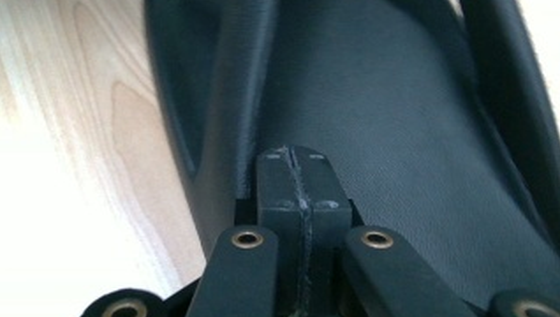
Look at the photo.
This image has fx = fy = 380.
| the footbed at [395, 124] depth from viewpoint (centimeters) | 15 |
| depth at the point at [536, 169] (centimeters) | 13 |
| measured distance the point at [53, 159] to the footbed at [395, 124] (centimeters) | 14 |
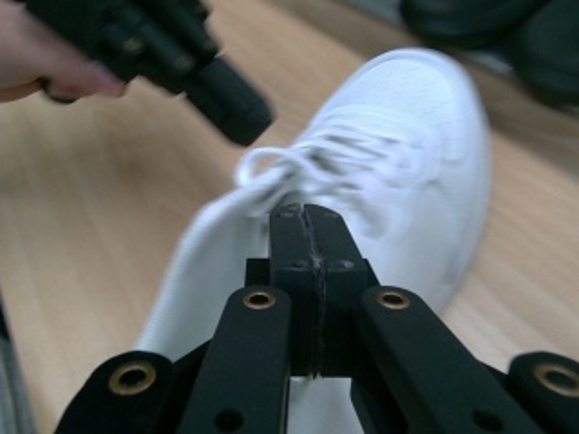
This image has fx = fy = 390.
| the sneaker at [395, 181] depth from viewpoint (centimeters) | 18 |
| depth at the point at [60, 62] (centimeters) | 19 |
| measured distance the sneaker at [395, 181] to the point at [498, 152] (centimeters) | 11 |
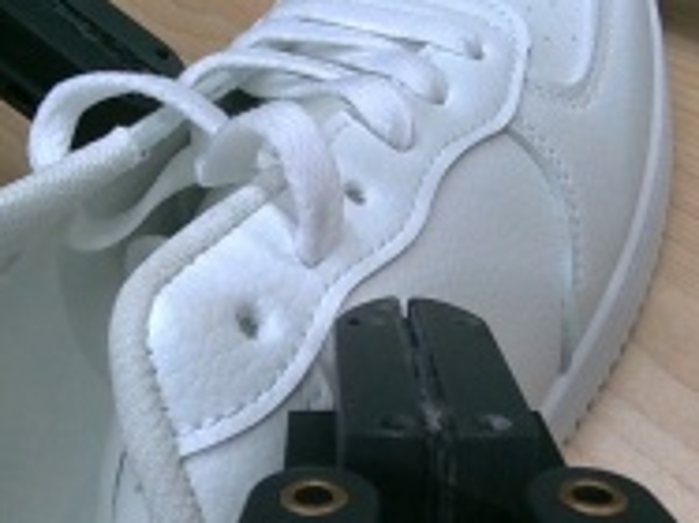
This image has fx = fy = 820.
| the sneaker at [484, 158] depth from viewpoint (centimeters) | 16 |
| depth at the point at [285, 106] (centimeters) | 11 |
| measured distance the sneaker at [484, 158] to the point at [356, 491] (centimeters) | 10 |
